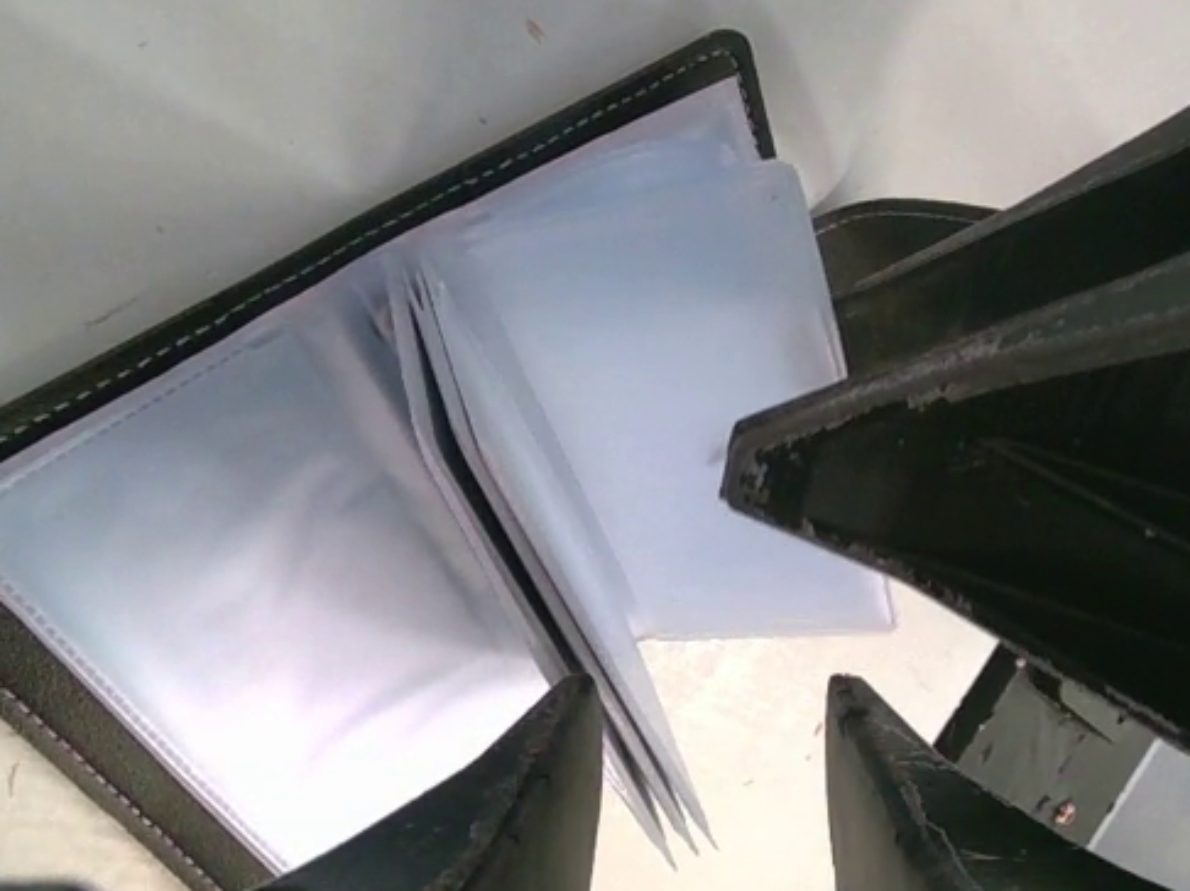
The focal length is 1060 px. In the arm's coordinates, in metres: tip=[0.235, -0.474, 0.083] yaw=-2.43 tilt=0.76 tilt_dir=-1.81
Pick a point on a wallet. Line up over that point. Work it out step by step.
Wallet: pixel (344, 515)
Going straight down, the gripper lands at: (520, 558)
Gap right in the image ≈ -0.026 m
Gap up in the image ≈ 0.012 m
Image right, in the arm's axes = (cos(yaw), sin(yaw)) = (cos(-2.43), sin(-2.43)) = (-0.757, -0.653)
Image up, in the arm's axes = (-sin(yaw), cos(yaw)) = (0.653, -0.757)
Move = gap right · image right + gap up · image up = -0.026 · (-0.757, -0.653) + 0.012 · (0.653, -0.757) = (0.028, 0.008) m
Target = tip + move = (0.235, -0.474) + (0.028, 0.008) = (0.263, -0.466) m
Distance to move = √(0.028² + 0.008²) = 0.029 m
Lined up before moving (within 0.02 m)? 0.029 ≥ 0.02, so no
